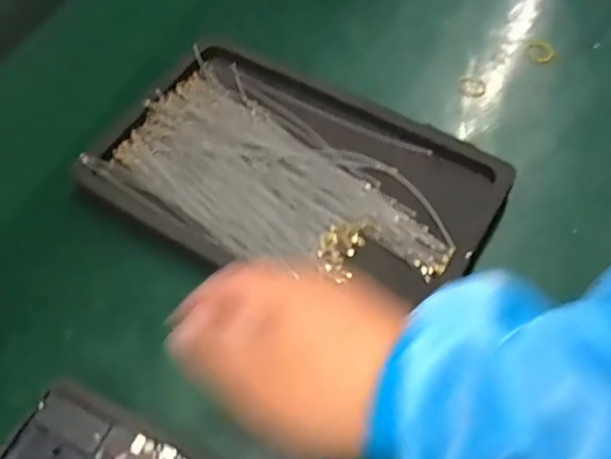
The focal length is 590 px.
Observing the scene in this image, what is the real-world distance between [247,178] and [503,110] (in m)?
0.192

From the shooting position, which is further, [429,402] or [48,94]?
[48,94]

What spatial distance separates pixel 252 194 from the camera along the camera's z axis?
0.376 meters

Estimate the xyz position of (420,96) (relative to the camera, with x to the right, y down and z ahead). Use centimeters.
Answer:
(8.8, -10.1, 45.0)

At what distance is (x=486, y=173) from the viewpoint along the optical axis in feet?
1.236

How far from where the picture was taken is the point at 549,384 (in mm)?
197

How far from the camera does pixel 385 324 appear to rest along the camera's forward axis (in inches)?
8.48

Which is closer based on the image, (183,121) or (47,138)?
(183,121)

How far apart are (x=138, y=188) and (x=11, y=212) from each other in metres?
0.098

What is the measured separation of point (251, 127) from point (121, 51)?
168 millimetres

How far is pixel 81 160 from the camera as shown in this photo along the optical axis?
1.265 feet

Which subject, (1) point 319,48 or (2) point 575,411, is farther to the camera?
(1) point 319,48

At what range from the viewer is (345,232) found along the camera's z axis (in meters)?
0.361

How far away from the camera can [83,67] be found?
1.603 feet

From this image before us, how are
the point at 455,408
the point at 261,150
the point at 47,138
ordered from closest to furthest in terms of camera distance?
1. the point at 455,408
2. the point at 261,150
3. the point at 47,138

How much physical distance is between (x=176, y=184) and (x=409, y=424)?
24.1 centimetres

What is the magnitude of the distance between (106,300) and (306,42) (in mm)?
262

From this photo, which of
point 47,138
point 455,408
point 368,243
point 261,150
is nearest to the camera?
point 455,408

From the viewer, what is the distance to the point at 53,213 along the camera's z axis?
39.7 centimetres

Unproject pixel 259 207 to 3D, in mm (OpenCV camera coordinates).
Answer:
(-29, -14, 371)

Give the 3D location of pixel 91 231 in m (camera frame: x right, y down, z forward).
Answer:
(-0.139, 0.001, 0.385)

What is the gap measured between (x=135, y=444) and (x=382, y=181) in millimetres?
210

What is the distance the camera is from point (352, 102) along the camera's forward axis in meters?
0.412
